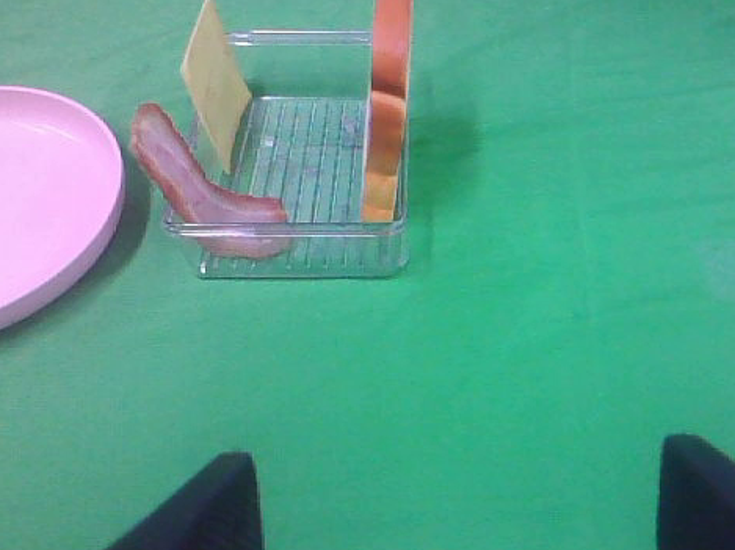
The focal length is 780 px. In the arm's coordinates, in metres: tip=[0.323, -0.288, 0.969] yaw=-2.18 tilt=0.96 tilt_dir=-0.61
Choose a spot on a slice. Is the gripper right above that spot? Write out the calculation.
Slice: at (389, 88)
Spot straight below the gripper: below the image
Gap right in the image ≈ -0.023 m
Gap up in the image ≈ 0.277 m
Image right, in the arm's axes = (cos(yaw), sin(yaw)) = (cos(-2.18), sin(-2.18)) = (-0.572, -0.820)
Image up, in the arm's axes = (-sin(yaw), cos(yaw)) = (0.820, -0.572)
Move = gap right * image right + gap up * image up = -0.023 * (-0.572, -0.820) + 0.277 * (0.820, -0.572) = (0.240, -0.140) m
Goal = tip + move = (0.323, -0.288) + (0.240, -0.140) = (0.563, -0.428) m
Length of the move = sqrt(0.240^2 + (-0.140)^2) = 0.278 m
Lined up (within 0.02 m)? 0.278 >= 0.02, so no
